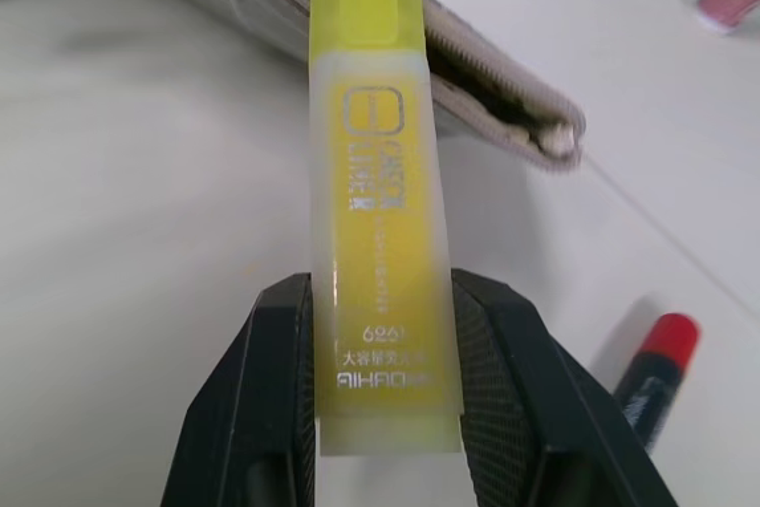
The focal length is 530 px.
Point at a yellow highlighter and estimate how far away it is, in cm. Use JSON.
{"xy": [377, 185], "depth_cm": 9.4}
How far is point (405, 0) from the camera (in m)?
0.110
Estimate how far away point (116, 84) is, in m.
0.205
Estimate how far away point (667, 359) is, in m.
0.192
